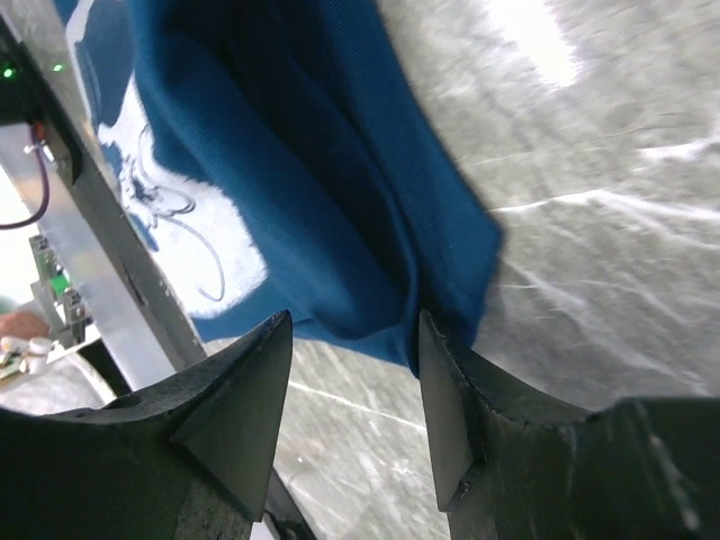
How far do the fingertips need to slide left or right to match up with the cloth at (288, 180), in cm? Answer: 2 centimetres left, approximately.
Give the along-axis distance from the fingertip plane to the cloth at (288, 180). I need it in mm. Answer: Looks like 24 millimetres.
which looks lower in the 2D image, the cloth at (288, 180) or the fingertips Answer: In the 2D image, the fingertips appear lower than the cloth at (288, 180).
